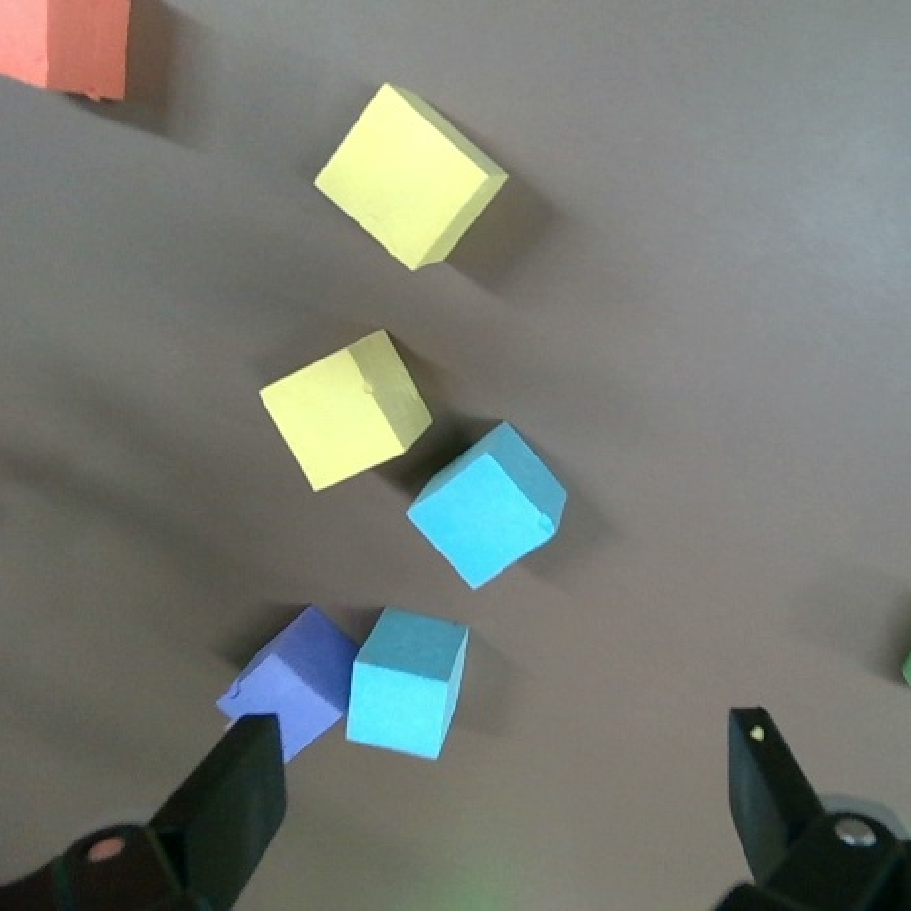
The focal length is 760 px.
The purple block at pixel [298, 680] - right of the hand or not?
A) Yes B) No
B) No
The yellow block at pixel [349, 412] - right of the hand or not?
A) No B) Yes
A) No
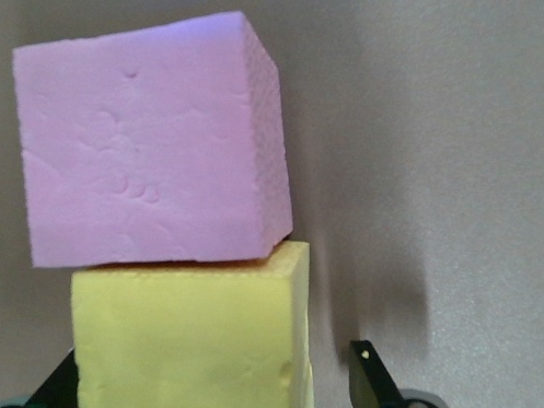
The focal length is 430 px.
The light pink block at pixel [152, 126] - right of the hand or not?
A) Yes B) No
B) No
